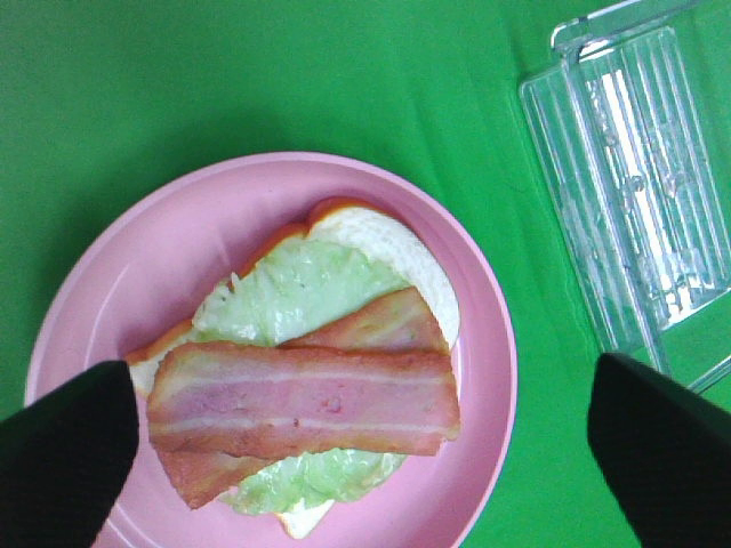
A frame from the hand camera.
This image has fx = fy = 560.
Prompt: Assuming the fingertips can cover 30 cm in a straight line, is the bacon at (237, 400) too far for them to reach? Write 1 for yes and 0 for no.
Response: 0

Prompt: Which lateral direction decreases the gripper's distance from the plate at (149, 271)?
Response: Left.

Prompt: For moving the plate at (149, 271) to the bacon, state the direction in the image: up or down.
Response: Down.

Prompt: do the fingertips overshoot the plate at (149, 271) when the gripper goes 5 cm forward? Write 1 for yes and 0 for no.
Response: 0

